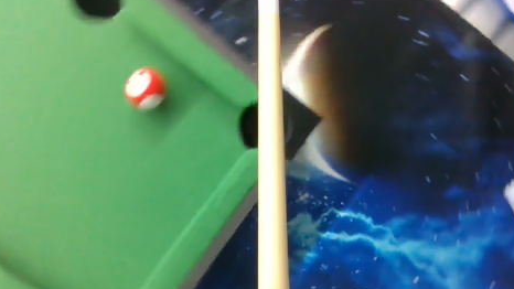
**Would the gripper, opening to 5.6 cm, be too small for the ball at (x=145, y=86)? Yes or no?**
No

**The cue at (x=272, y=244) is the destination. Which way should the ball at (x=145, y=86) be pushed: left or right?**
Right

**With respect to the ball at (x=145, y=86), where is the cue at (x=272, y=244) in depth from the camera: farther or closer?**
Closer

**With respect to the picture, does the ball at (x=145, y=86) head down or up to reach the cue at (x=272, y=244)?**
Down

